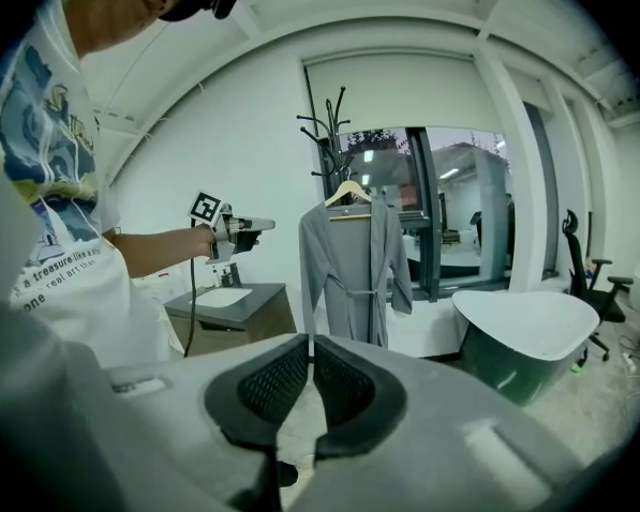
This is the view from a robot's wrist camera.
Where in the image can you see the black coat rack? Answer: (336,114)
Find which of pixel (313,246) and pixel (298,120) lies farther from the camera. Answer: pixel (298,120)
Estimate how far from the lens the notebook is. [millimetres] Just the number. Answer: Not in this picture.
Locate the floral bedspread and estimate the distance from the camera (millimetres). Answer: Floral bedspread not visible.
